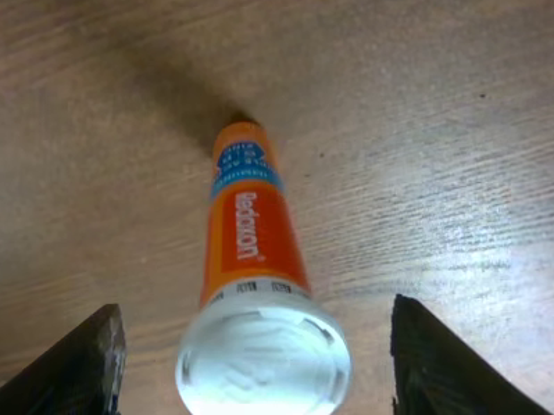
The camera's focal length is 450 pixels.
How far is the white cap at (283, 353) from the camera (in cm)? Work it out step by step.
Actual size ≈ 3.3 cm
Edge pixels: (179, 353), (349, 353)
Apparent size = 349 − 179 = 170 px
Depth = focal length × actual size ÷ apparent size = 450 × 3.3 ÷ 170 = 8.7 cm
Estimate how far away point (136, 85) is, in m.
0.201
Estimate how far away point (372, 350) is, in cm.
26.0
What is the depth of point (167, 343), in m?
0.253
